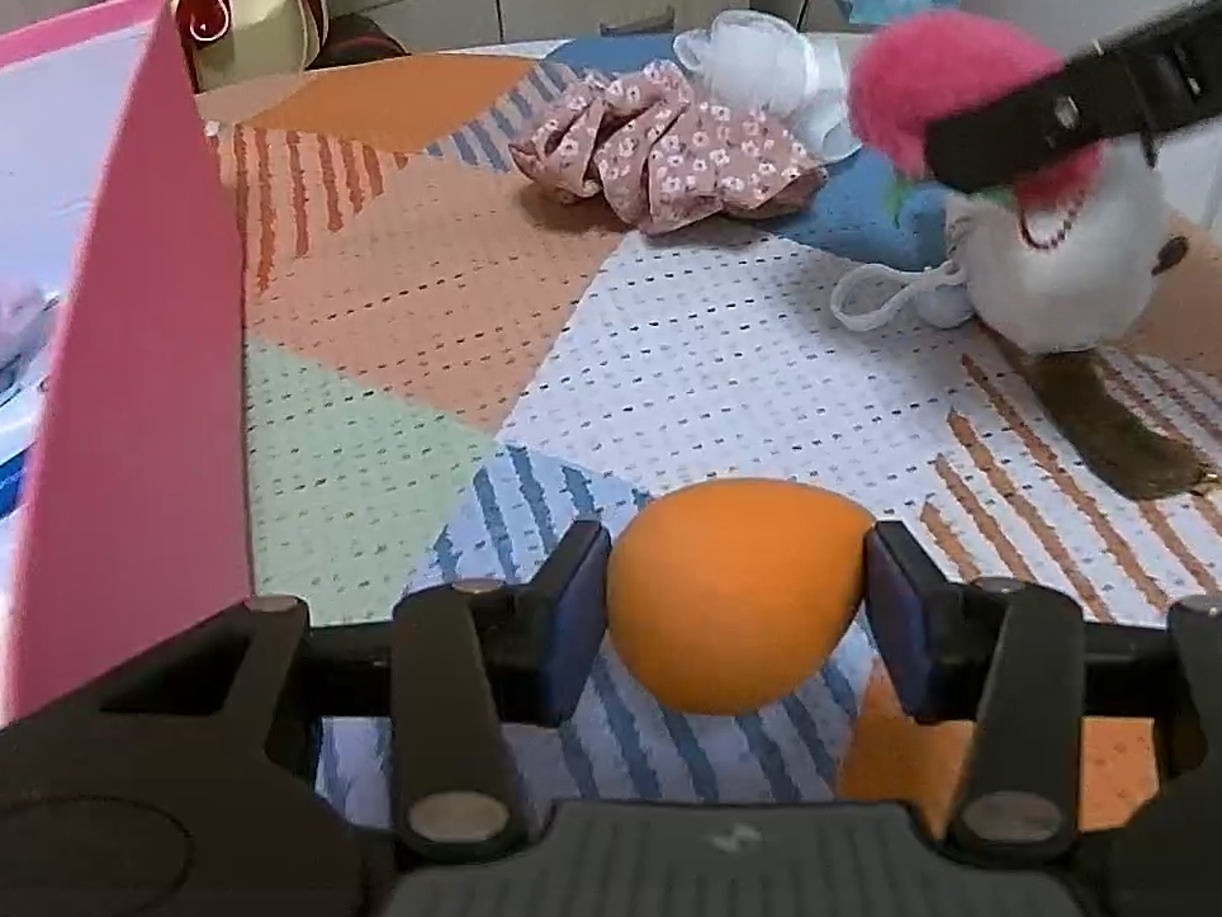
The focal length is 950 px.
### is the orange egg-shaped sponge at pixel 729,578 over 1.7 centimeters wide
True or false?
true

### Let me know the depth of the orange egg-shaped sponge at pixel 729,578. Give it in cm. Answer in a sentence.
The estimated depth of the orange egg-shaped sponge at pixel 729,578 from the camera is 13.0 centimeters.

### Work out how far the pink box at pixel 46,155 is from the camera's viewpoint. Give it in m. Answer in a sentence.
From where the picture was taken, the pink box at pixel 46,155 is about 0.269 meters away.

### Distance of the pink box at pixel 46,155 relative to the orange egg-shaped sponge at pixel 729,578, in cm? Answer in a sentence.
The distance of the orange egg-shaped sponge at pixel 729,578 from the pink box at pixel 46,155 is about 29.6 centimeters.

